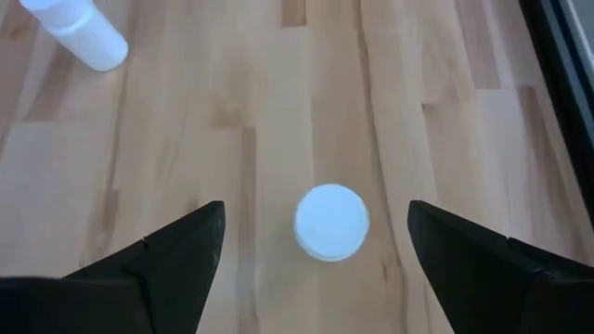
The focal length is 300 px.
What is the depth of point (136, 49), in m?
0.282
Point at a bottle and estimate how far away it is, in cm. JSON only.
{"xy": [71, 19], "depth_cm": 22.1}
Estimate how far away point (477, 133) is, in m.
0.231
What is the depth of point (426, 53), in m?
0.257
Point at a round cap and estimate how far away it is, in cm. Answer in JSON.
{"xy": [330, 213], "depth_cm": 14.9}
